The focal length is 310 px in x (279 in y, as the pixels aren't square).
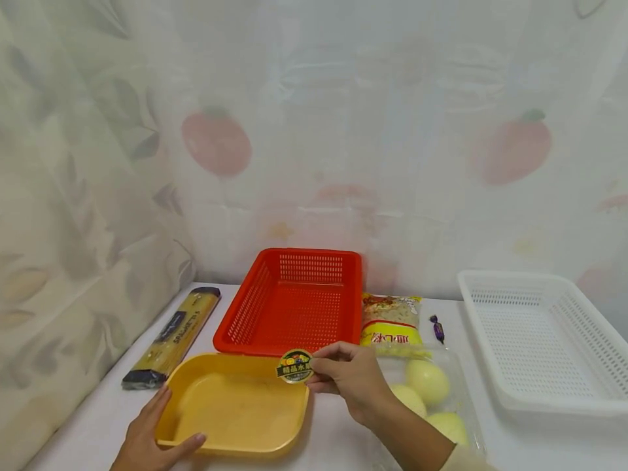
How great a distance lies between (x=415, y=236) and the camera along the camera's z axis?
0.73 metres

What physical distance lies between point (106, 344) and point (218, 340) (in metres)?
0.25

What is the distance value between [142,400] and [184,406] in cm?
10.4

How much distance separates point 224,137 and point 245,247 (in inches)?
12.84

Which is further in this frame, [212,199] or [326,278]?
[326,278]

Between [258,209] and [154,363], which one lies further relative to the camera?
[258,209]

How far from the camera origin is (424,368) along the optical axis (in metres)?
0.55

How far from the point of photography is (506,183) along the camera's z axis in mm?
612

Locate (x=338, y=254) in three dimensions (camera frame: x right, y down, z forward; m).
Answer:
(0.067, 0.057, 0.827)

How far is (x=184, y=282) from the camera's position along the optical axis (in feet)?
2.90

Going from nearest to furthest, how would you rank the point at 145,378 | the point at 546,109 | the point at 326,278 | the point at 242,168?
1. the point at 546,109
2. the point at 145,378
3. the point at 242,168
4. the point at 326,278

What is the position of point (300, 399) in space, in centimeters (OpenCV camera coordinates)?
(-2.5, 34.0, 58.1)

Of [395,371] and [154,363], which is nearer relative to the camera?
[395,371]

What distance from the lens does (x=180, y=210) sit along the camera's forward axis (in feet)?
2.59

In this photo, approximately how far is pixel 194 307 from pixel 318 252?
13.28 inches

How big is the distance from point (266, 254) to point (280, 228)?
3.38 inches

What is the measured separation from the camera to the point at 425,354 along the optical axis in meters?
0.60

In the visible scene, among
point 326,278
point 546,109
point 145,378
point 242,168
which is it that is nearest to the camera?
point 546,109

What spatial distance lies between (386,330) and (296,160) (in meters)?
0.46

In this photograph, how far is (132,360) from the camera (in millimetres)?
689

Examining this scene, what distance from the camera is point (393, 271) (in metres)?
0.82

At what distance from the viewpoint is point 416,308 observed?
712mm

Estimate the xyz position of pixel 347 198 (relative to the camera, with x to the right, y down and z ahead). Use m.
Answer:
(0.084, -0.102, 0.753)
